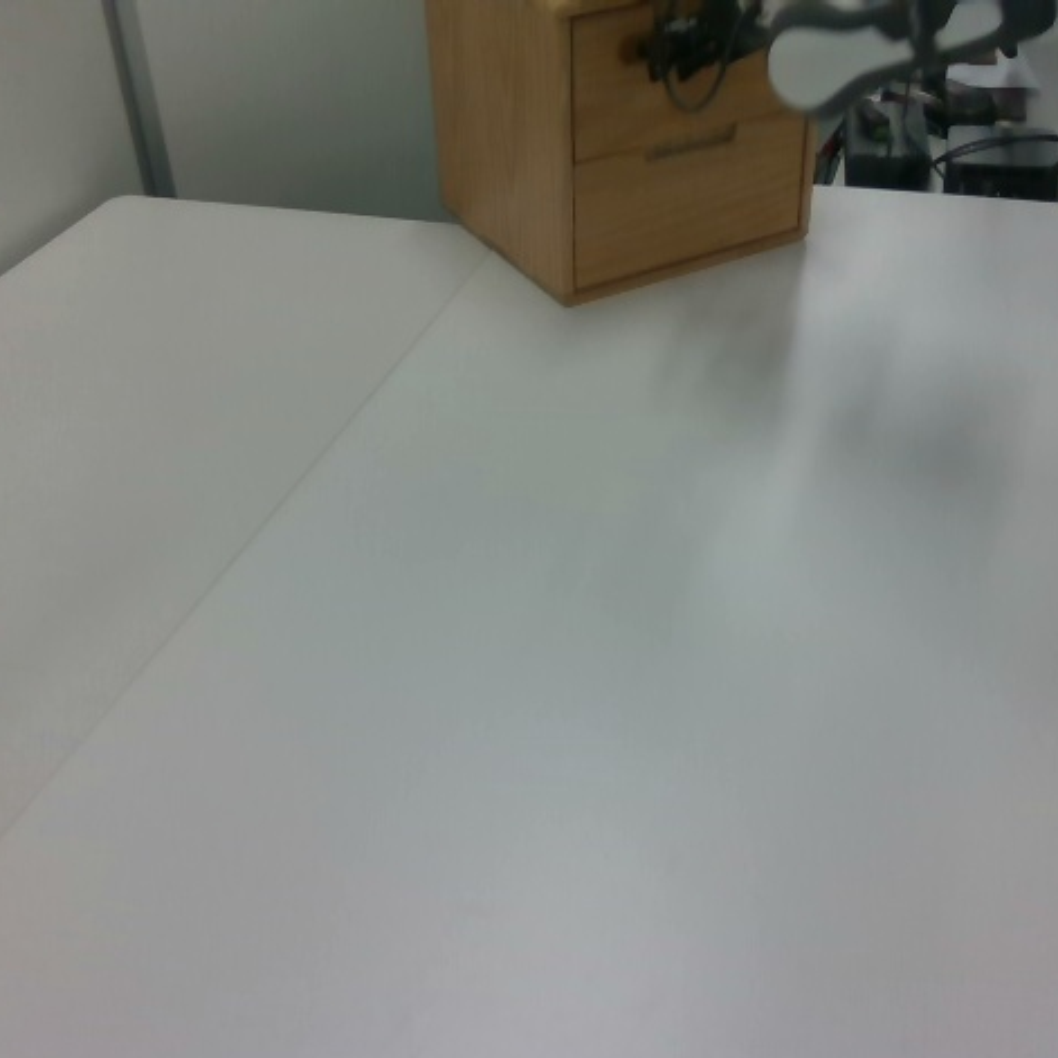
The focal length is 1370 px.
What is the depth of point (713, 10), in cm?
129.5
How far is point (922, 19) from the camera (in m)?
1.05
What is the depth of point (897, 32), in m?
1.07
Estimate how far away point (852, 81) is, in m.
1.12
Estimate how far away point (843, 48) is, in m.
1.10
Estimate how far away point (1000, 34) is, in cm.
101.9
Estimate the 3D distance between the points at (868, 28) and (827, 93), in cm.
6.5
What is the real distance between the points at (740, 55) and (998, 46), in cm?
40.9
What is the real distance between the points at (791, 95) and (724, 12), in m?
0.18
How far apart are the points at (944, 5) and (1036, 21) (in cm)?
6.9
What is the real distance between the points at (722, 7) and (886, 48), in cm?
25.0
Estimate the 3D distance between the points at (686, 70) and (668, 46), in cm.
10.6
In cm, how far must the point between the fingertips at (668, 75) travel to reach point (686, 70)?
1.9
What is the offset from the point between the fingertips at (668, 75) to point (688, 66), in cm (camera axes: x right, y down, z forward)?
2.0, -0.7, -0.8
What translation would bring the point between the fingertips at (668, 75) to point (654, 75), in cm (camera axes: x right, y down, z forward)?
-1.7, 0.8, -2.3
